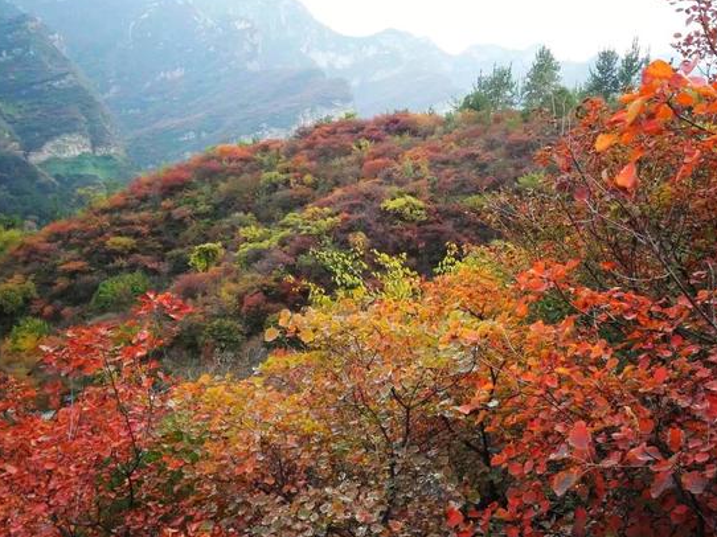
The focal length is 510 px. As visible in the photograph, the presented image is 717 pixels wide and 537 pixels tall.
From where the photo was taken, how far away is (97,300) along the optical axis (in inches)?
463

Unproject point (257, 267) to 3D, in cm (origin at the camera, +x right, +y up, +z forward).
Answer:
(-216, 1, 1099)

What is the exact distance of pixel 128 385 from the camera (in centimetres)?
346

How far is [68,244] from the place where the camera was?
1441 cm

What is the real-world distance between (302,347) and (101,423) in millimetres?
4305

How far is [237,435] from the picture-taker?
2.84m

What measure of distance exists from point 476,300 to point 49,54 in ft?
277

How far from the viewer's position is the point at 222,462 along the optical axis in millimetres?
2777

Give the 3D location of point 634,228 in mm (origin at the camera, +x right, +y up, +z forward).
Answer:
(1151, 168, 2101)

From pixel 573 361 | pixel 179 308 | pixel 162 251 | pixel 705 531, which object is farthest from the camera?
pixel 162 251

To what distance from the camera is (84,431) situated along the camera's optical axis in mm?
3156

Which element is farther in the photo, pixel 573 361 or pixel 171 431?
pixel 171 431

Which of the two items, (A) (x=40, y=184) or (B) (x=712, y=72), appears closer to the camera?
(B) (x=712, y=72)

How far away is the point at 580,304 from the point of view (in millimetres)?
2047

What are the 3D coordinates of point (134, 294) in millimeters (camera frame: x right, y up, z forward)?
(-5093, -592, 11771)

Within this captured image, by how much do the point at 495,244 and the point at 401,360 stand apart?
13.7 ft

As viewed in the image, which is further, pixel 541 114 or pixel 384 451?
pixel 541 114

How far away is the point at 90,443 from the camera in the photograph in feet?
9.57

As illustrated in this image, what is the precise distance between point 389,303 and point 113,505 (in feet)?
7.65

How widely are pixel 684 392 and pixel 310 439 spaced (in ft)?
6.27

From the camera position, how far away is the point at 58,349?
108 inches

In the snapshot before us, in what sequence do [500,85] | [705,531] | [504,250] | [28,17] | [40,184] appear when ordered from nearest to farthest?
[705,531] → [504,250] → [500,85] → [40,184] → [28,17]

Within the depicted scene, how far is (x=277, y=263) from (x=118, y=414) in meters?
7.57
